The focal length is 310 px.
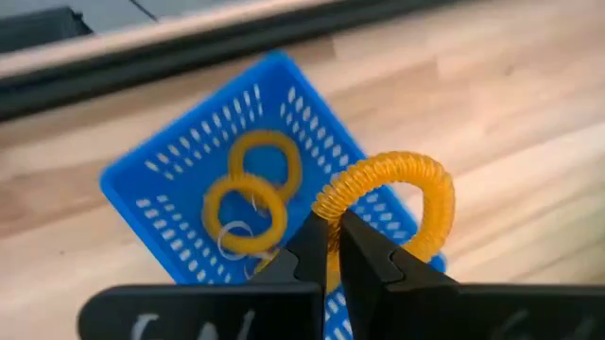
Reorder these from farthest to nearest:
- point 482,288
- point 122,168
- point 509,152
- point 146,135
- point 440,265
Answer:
1. point 509,152
2. point 146,135
3. point 440,265
4. point 122,168
5. point 482,288

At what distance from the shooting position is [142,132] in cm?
19.9

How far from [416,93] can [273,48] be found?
114mm

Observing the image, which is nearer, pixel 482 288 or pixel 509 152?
pixel 482 288

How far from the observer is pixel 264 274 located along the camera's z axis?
6.4 cm

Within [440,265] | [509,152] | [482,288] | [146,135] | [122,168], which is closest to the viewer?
[482,288]

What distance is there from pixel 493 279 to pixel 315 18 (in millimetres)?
236

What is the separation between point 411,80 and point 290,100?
0.11 metres

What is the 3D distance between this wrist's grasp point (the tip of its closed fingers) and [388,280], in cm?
5.0

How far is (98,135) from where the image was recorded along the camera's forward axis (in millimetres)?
195

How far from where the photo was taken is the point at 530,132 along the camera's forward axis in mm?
254

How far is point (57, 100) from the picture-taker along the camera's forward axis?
7.22 inches

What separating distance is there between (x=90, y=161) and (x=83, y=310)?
0.19m

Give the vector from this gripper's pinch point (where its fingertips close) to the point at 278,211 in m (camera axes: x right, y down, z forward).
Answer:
(-0.027, 0.005, 0.084)

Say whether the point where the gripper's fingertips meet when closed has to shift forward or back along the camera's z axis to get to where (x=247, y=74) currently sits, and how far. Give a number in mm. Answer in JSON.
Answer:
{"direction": "forward", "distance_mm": 47}

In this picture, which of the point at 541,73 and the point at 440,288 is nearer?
the point at 440,288

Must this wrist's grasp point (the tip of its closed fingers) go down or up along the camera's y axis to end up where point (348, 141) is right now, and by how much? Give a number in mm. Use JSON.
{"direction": "up", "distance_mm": 36}

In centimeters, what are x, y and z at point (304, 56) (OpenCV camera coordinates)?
(0.0, -8.5, 22.4)

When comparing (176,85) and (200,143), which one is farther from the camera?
(176,85)

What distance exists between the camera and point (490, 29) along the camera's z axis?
0.26 metres

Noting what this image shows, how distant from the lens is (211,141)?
0.19 m

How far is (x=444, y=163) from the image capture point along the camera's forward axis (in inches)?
9.31

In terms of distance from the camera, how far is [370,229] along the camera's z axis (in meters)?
0.09

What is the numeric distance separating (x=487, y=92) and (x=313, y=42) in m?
0.15

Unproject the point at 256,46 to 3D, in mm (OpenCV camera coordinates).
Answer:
(-33, -87, 211)

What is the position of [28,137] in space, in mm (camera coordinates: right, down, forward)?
(-171, -22, 187)

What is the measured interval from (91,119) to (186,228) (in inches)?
3.71
